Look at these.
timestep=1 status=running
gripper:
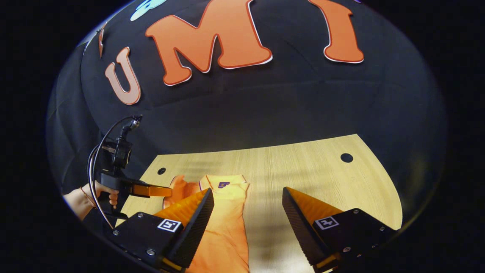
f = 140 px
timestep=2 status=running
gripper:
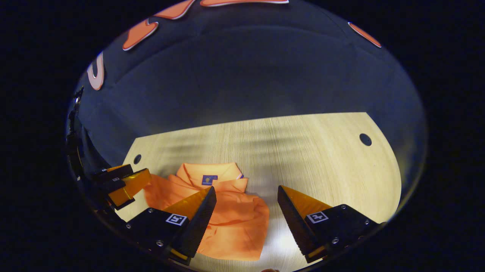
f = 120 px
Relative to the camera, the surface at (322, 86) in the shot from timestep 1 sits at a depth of 34.5 centimeters.
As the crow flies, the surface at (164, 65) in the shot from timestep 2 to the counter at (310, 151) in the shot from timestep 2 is 41.5 centimeters.
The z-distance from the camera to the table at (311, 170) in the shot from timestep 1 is 40.8 centimeters.
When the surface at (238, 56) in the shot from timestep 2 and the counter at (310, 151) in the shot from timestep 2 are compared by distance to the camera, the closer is the surface at (238, 56) in the shot from timestep 2.
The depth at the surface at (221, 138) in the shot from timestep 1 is 56.7 centimeters.
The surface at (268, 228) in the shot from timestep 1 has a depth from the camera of 27.2 centimeters.
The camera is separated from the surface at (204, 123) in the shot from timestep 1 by 51.3 centimeters.
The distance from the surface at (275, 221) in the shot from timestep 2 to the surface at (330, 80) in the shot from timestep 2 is 38.0 centimeters.
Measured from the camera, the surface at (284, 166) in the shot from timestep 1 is 45.9 centimeters away.
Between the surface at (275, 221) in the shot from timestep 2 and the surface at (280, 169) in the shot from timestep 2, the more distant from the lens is the surface at (280, 169) in the shot from timestep 2.
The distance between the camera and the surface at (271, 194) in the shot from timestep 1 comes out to 37.2 centimeters.
